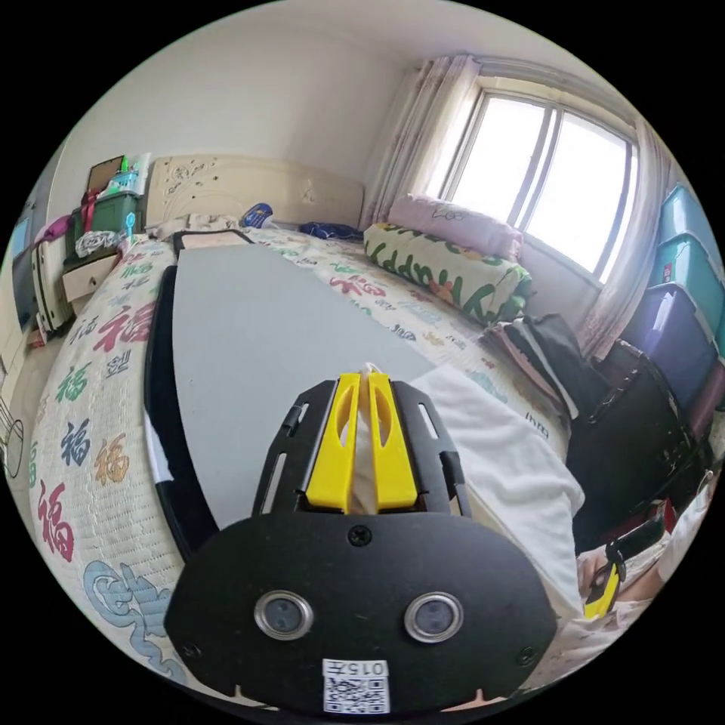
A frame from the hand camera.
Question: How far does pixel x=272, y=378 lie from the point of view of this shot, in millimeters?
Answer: The depth of pixel x=272, y=378 is 320 mm.

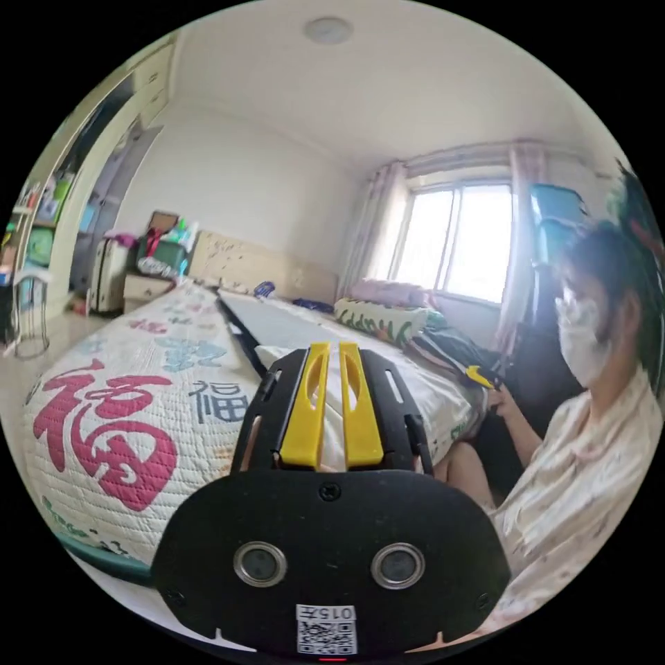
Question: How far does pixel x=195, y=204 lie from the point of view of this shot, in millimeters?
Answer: The depth of pixel x=195, y=204 is 1742 mm.

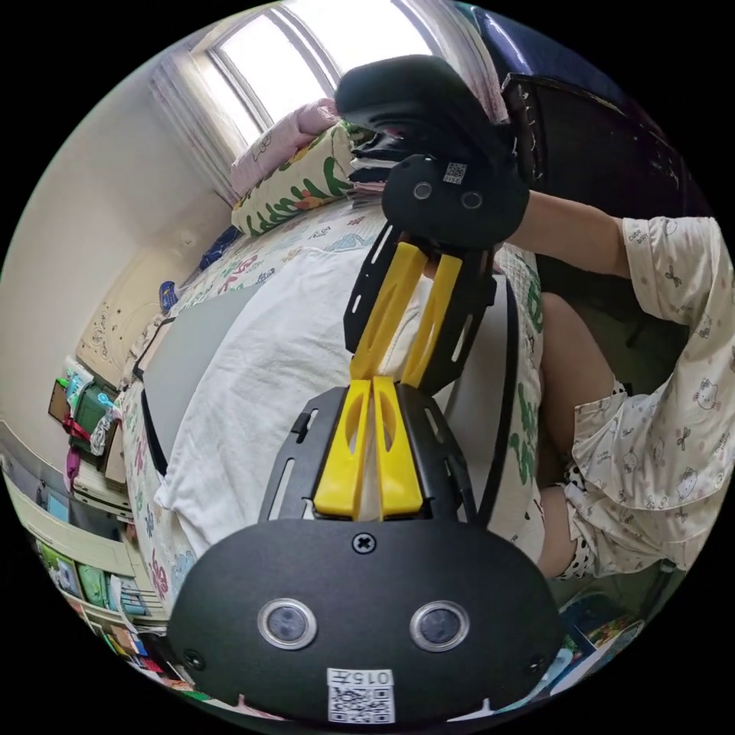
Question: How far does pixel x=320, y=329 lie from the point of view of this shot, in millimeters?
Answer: The depth of pixel x=320, y=329 is 253 mm.

